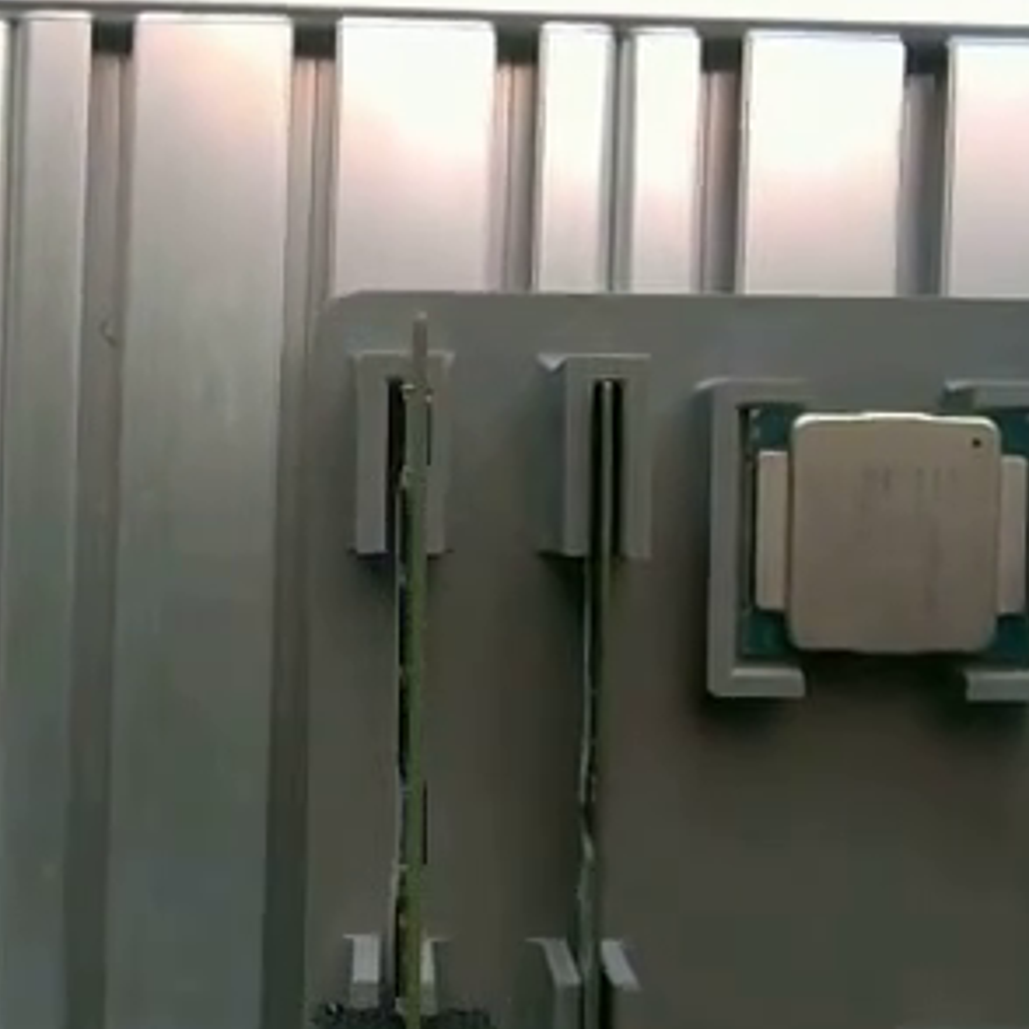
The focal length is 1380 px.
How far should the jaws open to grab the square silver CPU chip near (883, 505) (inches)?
1.7
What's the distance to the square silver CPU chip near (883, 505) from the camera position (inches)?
9.7
